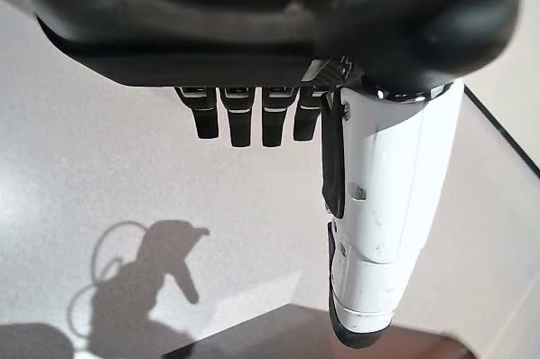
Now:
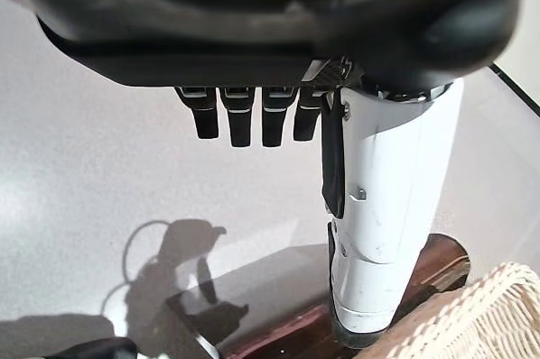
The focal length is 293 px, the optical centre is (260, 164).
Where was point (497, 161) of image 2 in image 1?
[495, 220]
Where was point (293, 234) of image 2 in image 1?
[294, 289]
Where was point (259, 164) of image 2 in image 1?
[265, 211]
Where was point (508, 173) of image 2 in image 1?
[506, 233]
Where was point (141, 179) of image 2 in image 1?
[146, 222]
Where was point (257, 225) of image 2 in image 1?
[260, 278]
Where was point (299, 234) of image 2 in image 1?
[301, 289]
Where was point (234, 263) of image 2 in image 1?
[233, 318]
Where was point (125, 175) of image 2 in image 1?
[130, 217]
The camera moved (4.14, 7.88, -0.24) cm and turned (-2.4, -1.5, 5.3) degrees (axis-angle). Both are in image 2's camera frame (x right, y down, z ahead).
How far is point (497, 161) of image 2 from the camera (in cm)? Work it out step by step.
Same point in image 1: (495, 220)
Lens distortion: small
Without the rotation = (495, 220) rotated by (2.4, 1.5, -5.3) degrees = (510, 186)
Disparity in y = 186 - 161 = 25 px
Pixels from centre = 186 - 164 = 22 px
Depth = (focal length × move down - pixels from centre × move ahead) / disparity = (293 × 7.88 - 22 × (-0.24)) / 25 = (2308.84 - (-5.28)) / 25 = 2314.12 / 25 = 92.6 cm
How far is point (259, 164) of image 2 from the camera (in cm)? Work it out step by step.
Same point in image 1: (265, 211)
Lens distortion: small
Without the rotation = (265, 211) rotated by (2.4, 1.5, -5.3) degrees = (276, 198)
Disparity in y = 198 - 164 = 34 px
Pixels from centre = 198 - 164 = 34 px
Depth = (focal length × move down - pixels from centre × move ahead) / disparity = (293 × 7.88 - 34 × (-0.24)) / 34 = (2308.84 - (-8.16)) / 34 = 2317 / 34 = 68.1 cm
